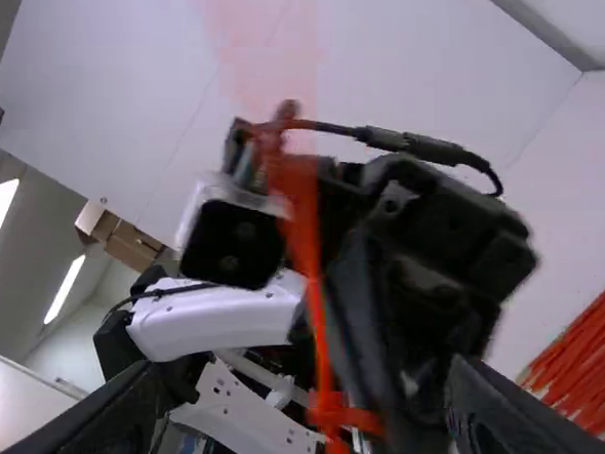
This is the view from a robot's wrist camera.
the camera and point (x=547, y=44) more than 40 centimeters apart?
Yes
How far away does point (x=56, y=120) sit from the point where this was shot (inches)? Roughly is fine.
Roughly 32 inches
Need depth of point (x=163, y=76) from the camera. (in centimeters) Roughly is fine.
Roughly 79 centimeters
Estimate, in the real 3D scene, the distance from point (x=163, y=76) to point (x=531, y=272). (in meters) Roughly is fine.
Roughly 0.79 meters
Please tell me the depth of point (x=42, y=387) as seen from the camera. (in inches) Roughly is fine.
Roughly 140 inches
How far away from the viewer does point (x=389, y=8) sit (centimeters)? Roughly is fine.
Roughly 75 centimeters
